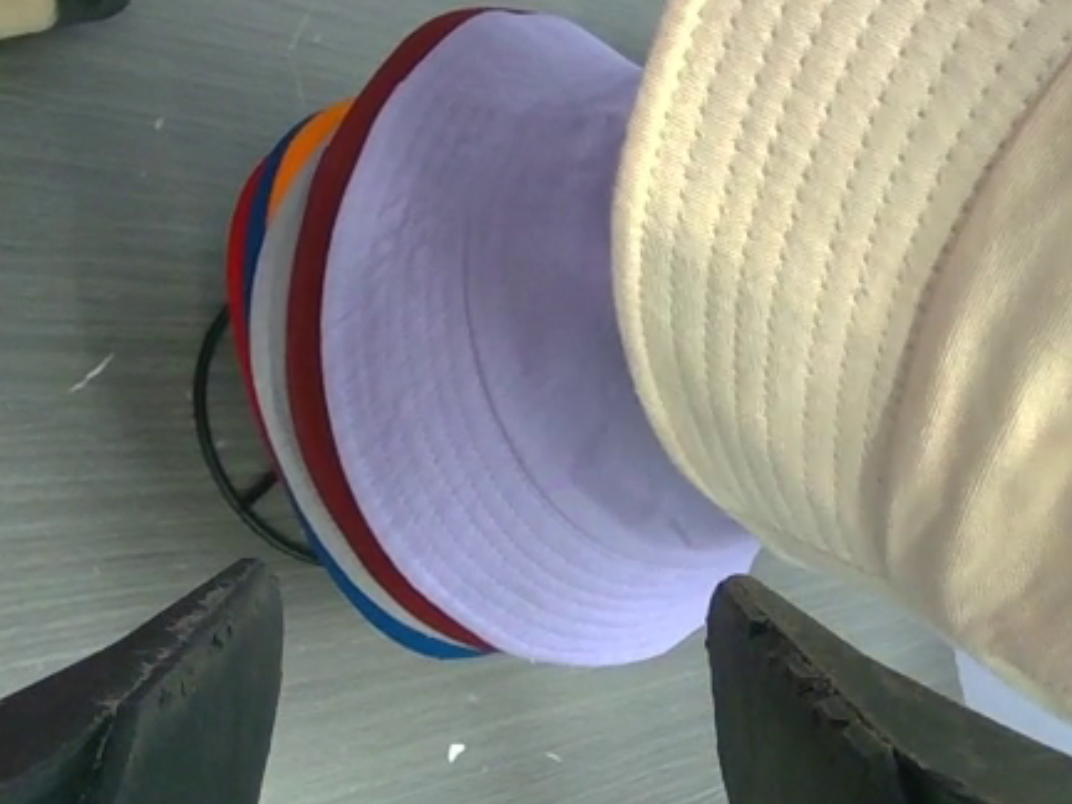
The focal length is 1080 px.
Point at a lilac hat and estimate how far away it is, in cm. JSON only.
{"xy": [539, 517], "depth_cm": 32.7}
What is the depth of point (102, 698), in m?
0.09
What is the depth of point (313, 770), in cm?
46.4
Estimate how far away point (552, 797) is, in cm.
54.9
